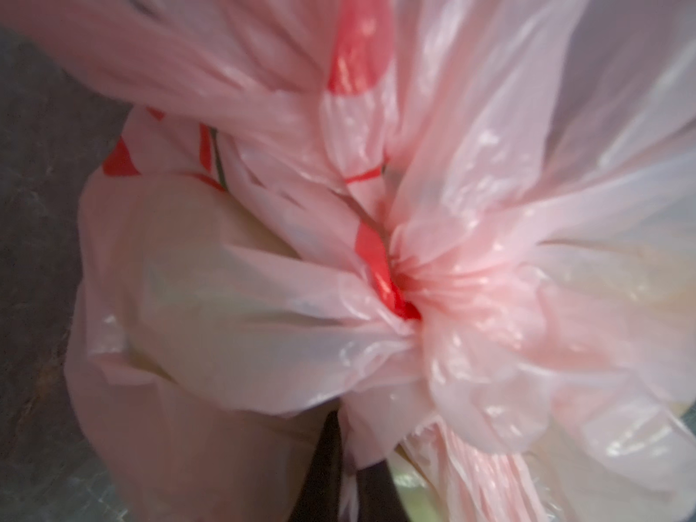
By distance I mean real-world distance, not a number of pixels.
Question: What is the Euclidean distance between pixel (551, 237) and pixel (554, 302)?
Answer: 0.012 metres

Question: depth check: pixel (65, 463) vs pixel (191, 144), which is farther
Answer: pixel (65, 463)

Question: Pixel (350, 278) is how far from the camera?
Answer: 0.060 metres

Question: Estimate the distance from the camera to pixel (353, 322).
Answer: 0.063 metres

